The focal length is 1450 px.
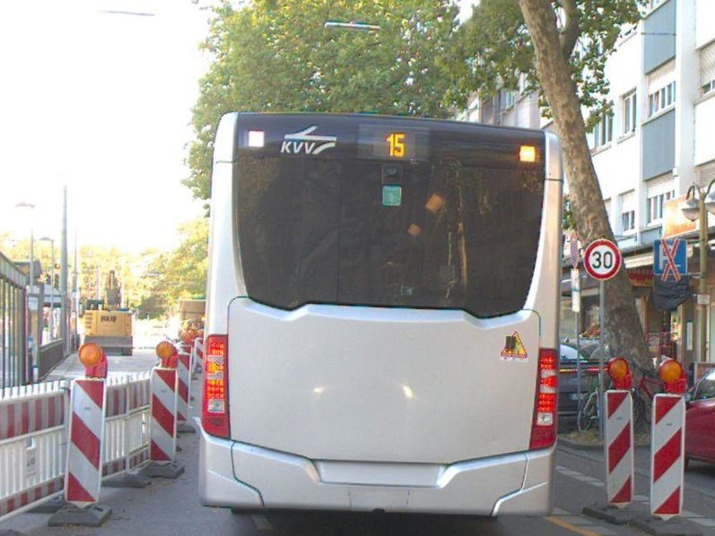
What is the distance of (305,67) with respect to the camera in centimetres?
5815

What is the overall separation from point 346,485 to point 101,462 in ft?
11.8

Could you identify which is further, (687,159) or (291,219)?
(687,159)

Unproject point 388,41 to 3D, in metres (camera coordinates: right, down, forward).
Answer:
(1.18, -8.25, 56.11)

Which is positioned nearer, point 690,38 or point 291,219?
point 291,219

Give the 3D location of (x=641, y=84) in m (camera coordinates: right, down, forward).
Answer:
(7.86, -4.85, 39.93)

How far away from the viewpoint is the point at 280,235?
32.1 ft

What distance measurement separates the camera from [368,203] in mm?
9825

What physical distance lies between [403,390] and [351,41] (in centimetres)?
4791

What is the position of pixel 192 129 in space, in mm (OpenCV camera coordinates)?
(-7064, -5673, 63474)

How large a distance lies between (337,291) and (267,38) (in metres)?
48.4

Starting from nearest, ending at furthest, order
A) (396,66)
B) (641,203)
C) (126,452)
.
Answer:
(126,452) → (641,203) → (396,66)

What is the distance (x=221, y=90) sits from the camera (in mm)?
57722

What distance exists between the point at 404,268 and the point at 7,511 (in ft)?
12.5

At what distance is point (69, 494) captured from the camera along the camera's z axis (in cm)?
1232

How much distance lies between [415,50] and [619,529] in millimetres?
44010

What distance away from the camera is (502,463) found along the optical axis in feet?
32.0

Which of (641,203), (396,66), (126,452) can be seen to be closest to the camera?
(126,452)

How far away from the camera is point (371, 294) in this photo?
9.75 m

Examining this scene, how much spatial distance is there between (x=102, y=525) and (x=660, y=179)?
1128 inches

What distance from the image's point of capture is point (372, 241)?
385 inches

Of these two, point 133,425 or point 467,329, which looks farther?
point 133,425

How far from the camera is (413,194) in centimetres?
981
